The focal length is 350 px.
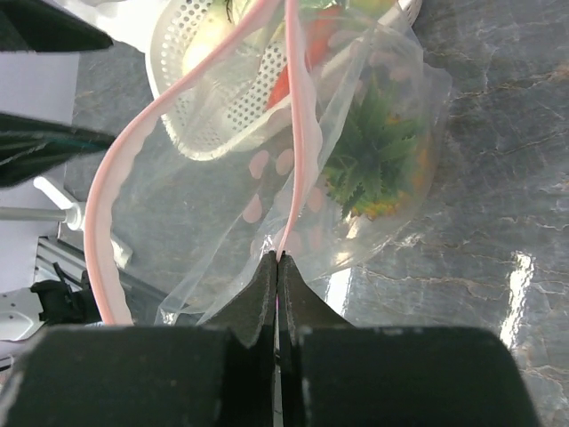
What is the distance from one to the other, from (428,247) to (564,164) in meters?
0.14

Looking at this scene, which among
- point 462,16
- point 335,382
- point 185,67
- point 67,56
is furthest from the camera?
point 67,56

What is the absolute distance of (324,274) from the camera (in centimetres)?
41.7

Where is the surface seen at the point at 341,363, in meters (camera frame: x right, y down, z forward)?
(0.005, 0.014, 0.032)

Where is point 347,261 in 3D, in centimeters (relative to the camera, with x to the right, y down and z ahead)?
(7.6, 5.6, 41.1)

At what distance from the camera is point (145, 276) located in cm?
61.2

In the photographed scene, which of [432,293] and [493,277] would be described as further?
[432,293]

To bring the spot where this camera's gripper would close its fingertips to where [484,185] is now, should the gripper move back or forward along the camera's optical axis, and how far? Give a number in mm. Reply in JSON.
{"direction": "forward", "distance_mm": 192}

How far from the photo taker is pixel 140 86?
0.62m

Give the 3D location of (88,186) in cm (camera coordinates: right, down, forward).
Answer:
(-39.9, -5.7, 70.7)

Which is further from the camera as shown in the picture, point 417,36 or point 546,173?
point 417,36

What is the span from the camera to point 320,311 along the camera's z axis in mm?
87

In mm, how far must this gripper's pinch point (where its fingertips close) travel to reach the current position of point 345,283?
285

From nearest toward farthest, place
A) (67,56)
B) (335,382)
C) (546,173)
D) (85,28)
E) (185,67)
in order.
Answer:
(335,382) < (85,28) < (546,173) < (185,67) < (67,56)

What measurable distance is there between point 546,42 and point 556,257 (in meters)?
0.20

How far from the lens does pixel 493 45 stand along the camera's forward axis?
33.8 cm

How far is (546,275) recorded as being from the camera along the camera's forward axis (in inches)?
12.41

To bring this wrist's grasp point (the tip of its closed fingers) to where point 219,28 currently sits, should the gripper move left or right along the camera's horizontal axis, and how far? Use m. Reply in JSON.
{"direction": "left", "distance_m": 0.082}

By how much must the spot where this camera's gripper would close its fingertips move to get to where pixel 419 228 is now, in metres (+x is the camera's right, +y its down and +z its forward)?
(0.149, -0.006, 0.224)

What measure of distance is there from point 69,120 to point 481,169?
0.79 meters

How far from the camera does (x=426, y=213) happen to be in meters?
0.37

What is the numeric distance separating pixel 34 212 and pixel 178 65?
0.39 metres

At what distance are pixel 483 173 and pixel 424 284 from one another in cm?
12.7

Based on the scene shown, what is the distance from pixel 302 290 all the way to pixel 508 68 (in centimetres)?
35.2

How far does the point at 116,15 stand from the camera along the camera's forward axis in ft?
1.89

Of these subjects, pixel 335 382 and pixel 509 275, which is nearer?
pixel 335 382

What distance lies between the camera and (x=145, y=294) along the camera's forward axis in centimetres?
60.9
